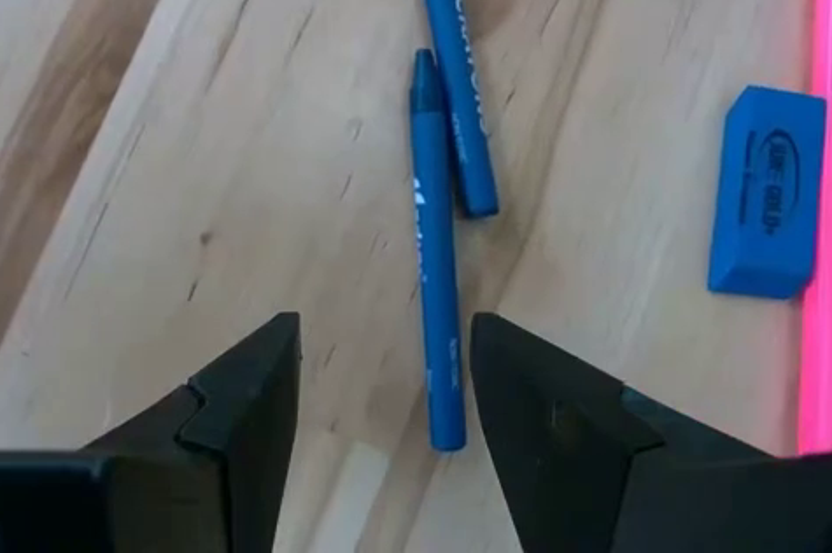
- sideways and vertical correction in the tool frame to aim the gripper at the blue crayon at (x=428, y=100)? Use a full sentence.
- In the end effector's frame, pointing the fingers straight at the blue crayon at (x=428, y=100) calls for a shift of 9 mm right and 42 mm up.
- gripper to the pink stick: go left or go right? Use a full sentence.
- With respect to the fingers, the pink stick is located on the right.
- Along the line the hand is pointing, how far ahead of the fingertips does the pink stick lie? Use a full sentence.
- Only counting the approach direction, the pink stick is forward of the fingertip plane by 22 mm.
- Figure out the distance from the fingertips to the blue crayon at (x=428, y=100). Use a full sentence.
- The straight-line distance between the gripper tips and the blue crayon at (x=428, y=100) is 55 mm.
